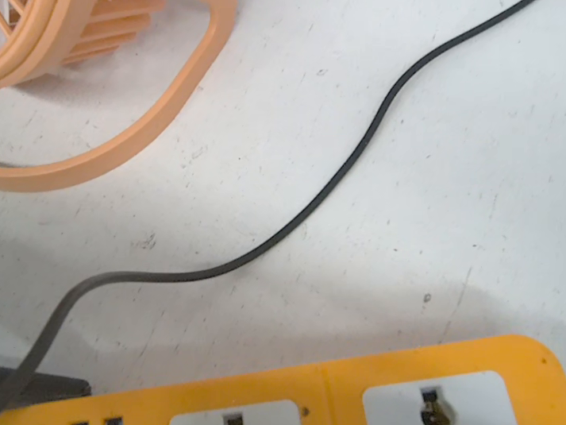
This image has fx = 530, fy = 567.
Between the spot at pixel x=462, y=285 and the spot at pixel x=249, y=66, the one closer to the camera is the spot at pixel x=462, y=285.
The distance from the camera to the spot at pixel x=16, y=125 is 0.20 m.
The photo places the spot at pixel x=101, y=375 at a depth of 0.17 m.
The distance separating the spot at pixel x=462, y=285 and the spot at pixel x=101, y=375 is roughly 0.12 m.
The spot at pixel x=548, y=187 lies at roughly 0.20 m from the camera.
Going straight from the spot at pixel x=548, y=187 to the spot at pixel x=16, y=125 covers 0.20 m.
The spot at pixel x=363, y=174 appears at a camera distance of 0.20 m.
